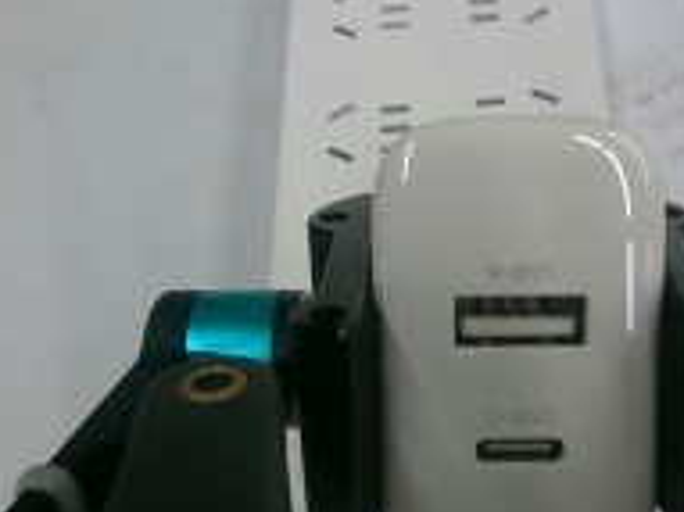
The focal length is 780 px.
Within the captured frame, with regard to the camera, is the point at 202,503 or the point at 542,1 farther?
the point at 542,1

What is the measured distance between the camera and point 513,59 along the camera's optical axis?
0.684 ft

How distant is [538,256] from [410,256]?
15 millimetres

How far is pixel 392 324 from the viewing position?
0.094 m

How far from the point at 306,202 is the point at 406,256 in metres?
0.108

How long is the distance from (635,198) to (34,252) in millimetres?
199

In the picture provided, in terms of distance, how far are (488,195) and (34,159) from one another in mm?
204

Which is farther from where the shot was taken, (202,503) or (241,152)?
(241,152)

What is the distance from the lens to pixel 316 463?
0.090m

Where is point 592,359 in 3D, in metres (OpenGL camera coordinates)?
(0.030, -0.012, -0.090)

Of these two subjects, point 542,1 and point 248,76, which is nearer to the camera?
point 542,1

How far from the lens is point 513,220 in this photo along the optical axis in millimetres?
93

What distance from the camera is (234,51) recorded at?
26.8cm

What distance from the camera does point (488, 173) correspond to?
9.3 cm

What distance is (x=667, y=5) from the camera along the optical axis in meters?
0.245

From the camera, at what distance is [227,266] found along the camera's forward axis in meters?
0.230

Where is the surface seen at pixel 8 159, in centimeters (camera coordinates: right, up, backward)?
(-10.4, 3.0, -26.3)
